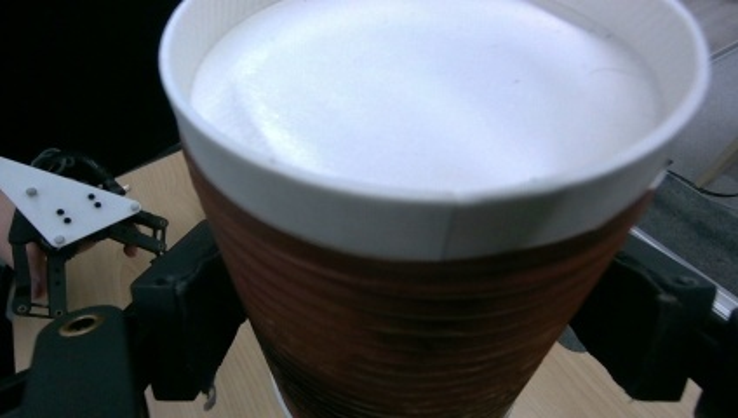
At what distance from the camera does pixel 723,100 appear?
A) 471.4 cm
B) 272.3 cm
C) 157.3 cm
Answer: C)
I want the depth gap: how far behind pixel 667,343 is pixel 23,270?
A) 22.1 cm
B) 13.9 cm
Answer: A)
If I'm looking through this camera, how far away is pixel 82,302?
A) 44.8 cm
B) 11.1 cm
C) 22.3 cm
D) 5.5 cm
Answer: A)
